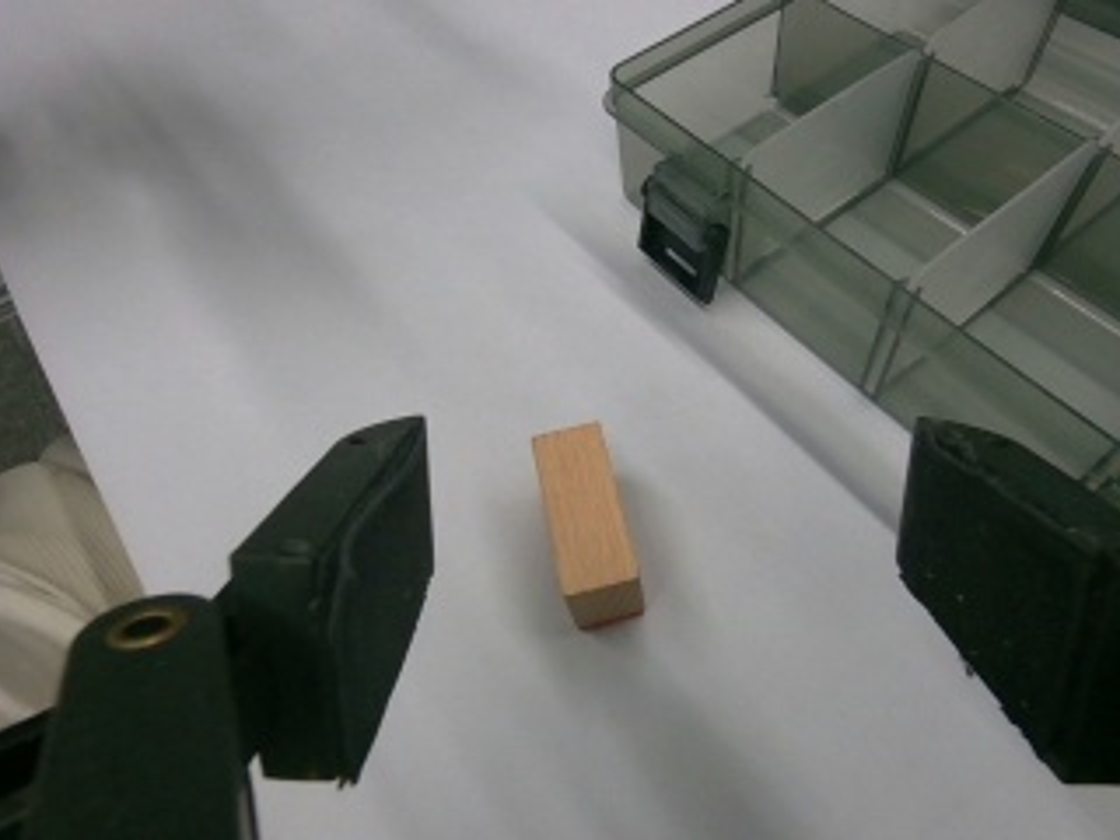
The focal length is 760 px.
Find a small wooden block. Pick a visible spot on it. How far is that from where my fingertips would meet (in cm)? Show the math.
Where the fingertips would meet: at (660, 463), depth: about 11.2 cm
Small wooden block: at (586, 523), depth: about 14.8 cm
Forward = object depth - fingertip depth = 14.8 - 11.2 = 3.6 cm
Right of the fingertips: about -1.2 cm
Down from the fingertips: about 1.4 cm
Total distance = sqrt(forward^2 + right^2 + down^2) = sqrt(3.6^2 + (-1.2)^2 + 1.4^2) = 4.0 cm
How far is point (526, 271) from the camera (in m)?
0.216
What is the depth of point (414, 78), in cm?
26.9
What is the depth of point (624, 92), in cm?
18.9
